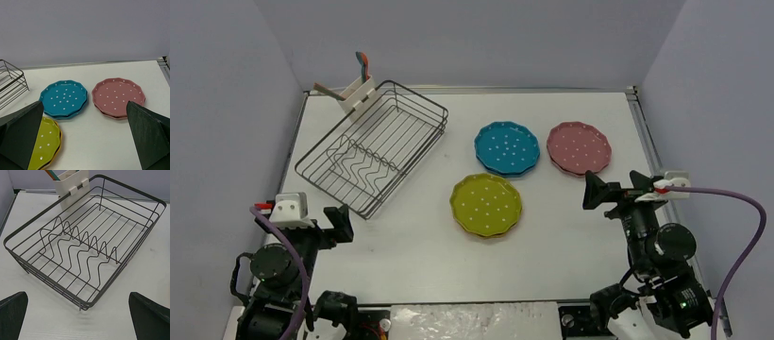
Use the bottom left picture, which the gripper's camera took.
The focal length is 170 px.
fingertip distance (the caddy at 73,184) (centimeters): 44
